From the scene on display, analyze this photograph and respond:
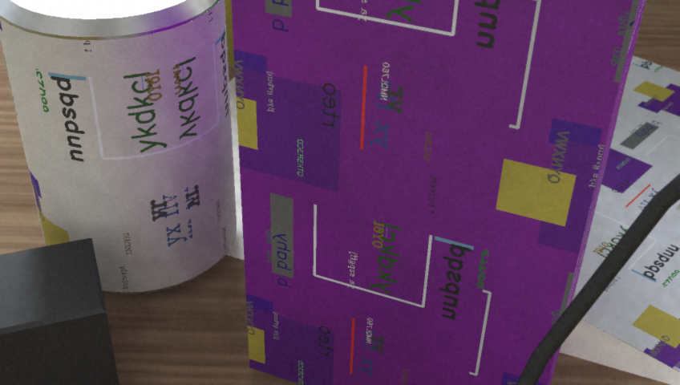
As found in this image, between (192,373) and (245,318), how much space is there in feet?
0.102

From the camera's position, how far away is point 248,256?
0.266m

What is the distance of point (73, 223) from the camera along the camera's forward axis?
0.303 metres

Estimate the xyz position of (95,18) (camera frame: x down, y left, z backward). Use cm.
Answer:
(-5.2, 7.2, -26.0)

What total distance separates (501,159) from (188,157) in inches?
4.82

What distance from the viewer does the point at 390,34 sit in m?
0.207

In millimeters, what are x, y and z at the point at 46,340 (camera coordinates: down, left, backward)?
(44, 88, -264)

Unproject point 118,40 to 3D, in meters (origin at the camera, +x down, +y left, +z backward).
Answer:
(-0.045, 0.066, -0.261)

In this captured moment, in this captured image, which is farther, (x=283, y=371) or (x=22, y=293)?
(x=283, y=371)

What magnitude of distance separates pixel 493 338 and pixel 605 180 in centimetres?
17.0

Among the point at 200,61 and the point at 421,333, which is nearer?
the point at 421,333

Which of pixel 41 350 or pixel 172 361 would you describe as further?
pixel 172 361

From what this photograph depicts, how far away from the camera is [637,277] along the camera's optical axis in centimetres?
33.9

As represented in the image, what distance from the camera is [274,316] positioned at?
27.7 cm

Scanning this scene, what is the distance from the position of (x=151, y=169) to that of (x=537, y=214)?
0.437 feet

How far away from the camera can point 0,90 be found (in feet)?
1.460

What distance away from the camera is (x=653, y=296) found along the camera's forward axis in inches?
13.02

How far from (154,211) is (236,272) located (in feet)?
0.163

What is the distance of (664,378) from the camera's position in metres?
0.298

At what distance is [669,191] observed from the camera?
0.481ft

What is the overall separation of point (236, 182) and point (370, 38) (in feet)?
0.608
